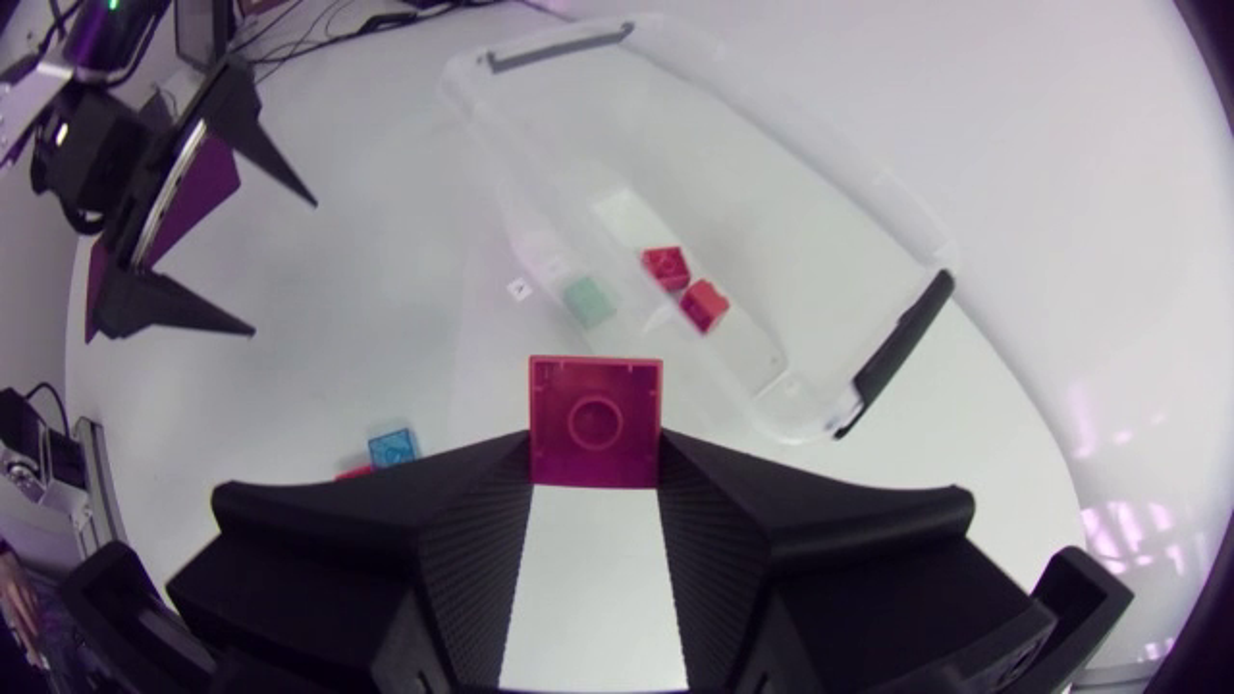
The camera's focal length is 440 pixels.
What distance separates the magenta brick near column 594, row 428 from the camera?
About 10.1 centimetres
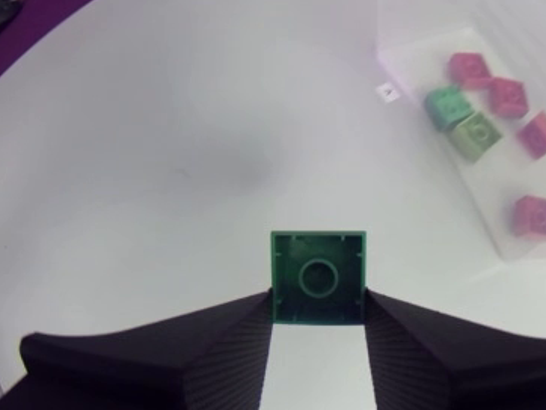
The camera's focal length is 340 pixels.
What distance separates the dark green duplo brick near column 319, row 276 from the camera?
About 10.7 centimetres
